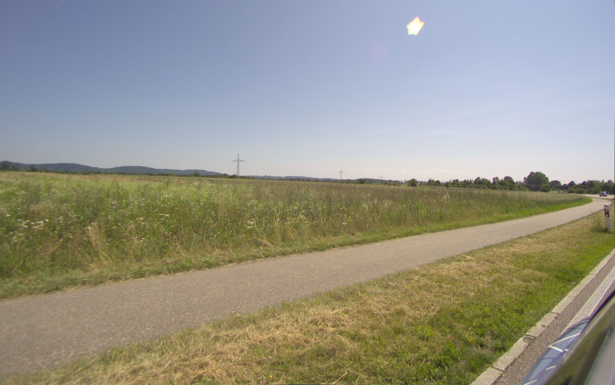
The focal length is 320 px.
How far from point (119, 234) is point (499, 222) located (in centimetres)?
1858

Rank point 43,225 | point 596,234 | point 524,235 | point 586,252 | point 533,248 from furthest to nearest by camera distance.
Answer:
1. point 524,235
2. point 596,234
3. point 43,225
4. point 533,248
5. point 586,252

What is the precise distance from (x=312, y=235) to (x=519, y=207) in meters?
25.2

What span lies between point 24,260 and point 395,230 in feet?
36.4

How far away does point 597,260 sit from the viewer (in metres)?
7.08

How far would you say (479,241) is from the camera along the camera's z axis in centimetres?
1110

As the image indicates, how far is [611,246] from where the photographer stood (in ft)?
29.0

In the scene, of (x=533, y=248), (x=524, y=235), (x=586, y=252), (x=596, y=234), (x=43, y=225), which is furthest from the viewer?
(x=524, y=235)

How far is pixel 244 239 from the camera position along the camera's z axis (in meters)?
9.48

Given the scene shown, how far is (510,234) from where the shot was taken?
13.1 metres

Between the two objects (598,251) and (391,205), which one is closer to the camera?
(598,251)

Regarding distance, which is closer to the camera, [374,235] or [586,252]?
[586,252]

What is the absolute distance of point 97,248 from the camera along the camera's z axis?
8260 mm

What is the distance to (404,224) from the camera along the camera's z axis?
14303 mm

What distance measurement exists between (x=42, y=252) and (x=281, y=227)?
6705mm

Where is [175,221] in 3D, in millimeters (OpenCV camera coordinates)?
(-4739, 1150, 11760)

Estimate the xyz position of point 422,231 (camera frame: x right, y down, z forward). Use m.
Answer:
(4.86, 1.66, 13.01)

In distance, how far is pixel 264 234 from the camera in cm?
971

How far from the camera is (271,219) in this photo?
1160cm

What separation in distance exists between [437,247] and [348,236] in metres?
2.85

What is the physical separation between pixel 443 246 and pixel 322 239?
385 centimetres

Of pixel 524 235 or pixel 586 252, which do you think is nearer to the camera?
pixel 586 252

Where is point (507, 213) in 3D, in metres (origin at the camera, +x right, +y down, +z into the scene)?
(15.06, 1.74, 23.51)
